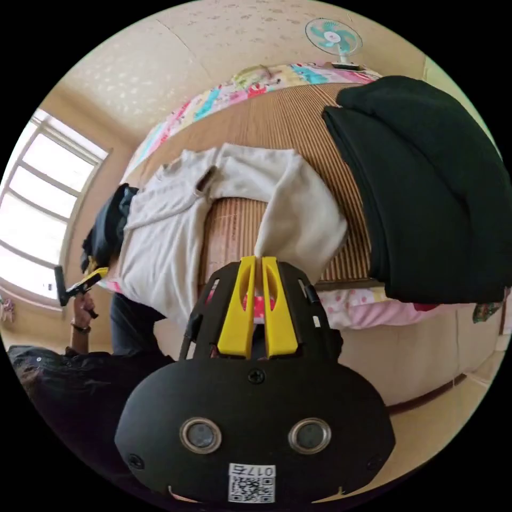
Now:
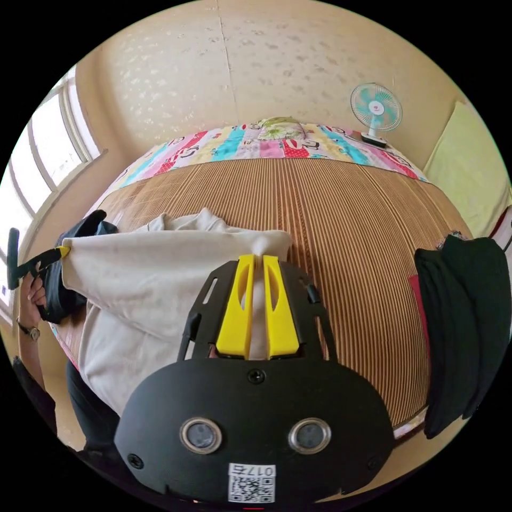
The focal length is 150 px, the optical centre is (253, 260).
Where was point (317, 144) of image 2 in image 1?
[278, 80]
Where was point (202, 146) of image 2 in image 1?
[187, 114]
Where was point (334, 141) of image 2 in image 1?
[299, 73]
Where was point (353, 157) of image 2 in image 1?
[311, 80]
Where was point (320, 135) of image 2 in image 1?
[287, 72]
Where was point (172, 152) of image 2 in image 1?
[166, 127]
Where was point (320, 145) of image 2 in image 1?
[281, 80]
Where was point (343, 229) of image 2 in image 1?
[273, 129]
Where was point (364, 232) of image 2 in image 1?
[292, 125]
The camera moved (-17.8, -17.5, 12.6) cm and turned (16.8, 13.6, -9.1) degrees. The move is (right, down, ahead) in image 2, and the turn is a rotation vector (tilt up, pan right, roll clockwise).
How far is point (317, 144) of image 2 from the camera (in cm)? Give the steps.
In image 1: (278, 80)
Lens distortion: too large to triangulate
Depth by eye ≈ 56.5 cm
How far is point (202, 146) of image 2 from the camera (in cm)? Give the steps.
In image 1: (187, 114)
Lens distortion: too large to triangulate
Depth by eye ≈ 66.7 cm
